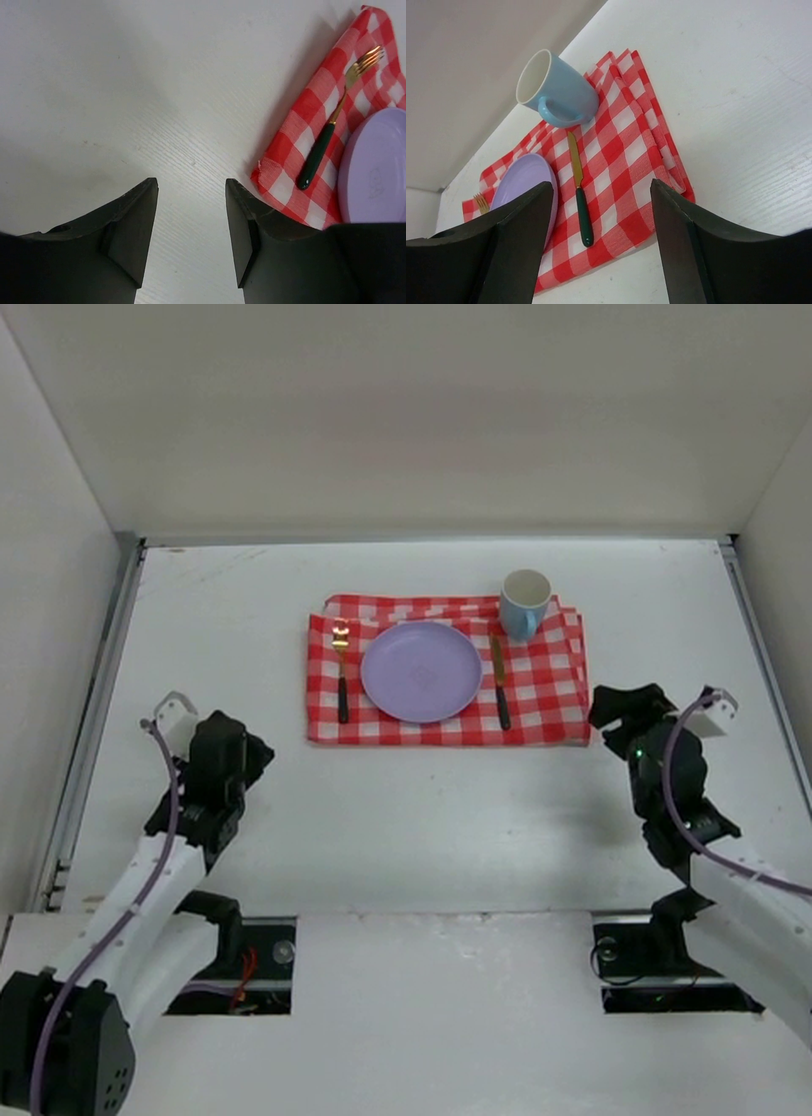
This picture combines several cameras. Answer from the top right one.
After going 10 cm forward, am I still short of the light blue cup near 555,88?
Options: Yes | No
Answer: Yes
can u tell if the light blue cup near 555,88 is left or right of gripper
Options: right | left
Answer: left
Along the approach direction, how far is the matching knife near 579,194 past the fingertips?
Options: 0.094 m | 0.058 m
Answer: 0.094 m
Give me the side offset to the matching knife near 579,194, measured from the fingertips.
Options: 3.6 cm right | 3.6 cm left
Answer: 3.6 cm left
